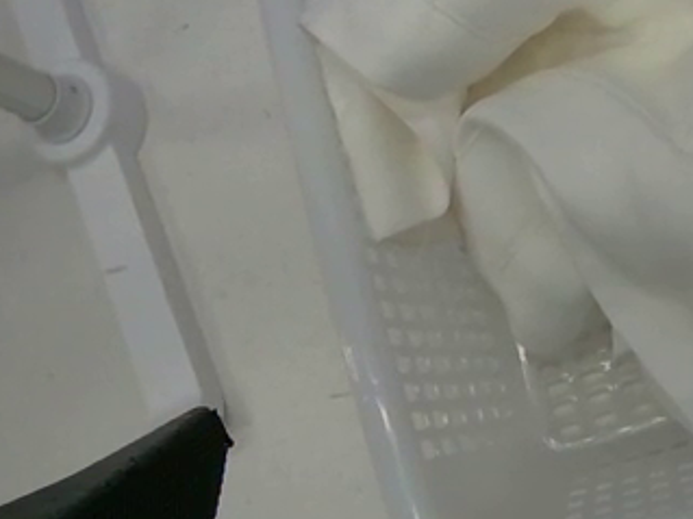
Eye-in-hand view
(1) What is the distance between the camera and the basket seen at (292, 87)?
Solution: The basket seen at (292, 87) appears at a camera distance of 31.7 centimeters.
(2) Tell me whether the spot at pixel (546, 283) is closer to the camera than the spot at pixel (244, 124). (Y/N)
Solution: Y
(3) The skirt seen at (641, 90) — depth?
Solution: The skirt seen at (641, 90) lies at roughly 26.4 centimeters from the camera.
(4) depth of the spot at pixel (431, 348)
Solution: From the lens, the spot at pixel (431, 348) is about 31.6 centimeters away.
